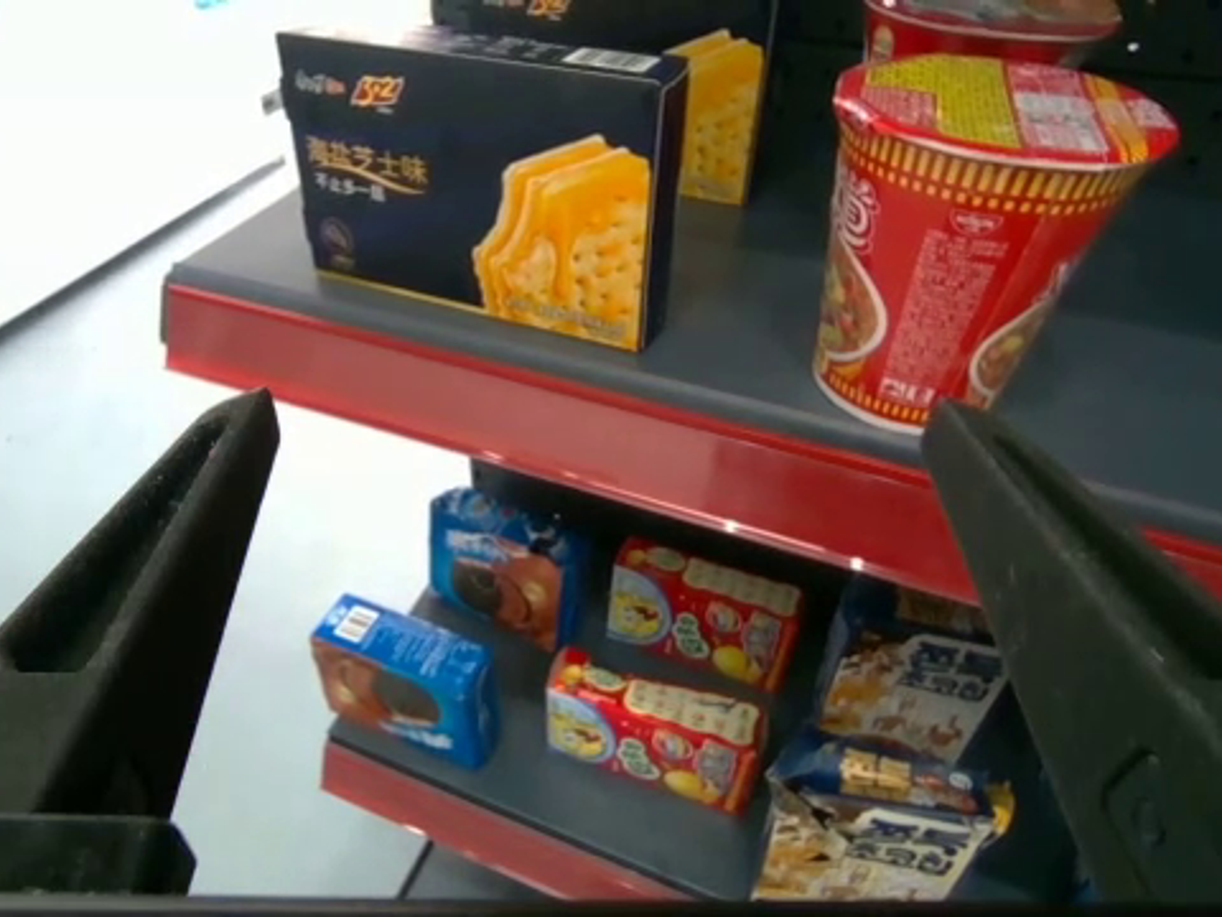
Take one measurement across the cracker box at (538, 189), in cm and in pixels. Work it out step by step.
True size ~ 14.1 cm
Edge pixels: (296, 160), (675, 206)
Size in the image = sqrt((675 - 296)**2 + (206 - 160)**2) = 382 px
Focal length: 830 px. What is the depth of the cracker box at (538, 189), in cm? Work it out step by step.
Distance = focal length * true size / size in the image = 830 * 14.1 / 382 = 30.6 cm
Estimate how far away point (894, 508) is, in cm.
27.0
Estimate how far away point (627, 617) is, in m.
0.64
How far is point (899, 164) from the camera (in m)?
0.22
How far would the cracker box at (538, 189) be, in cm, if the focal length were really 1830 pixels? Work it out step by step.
Distance = focal length * true size / size in the image = 1830 * 14.1 / 382 = 67.5 cm
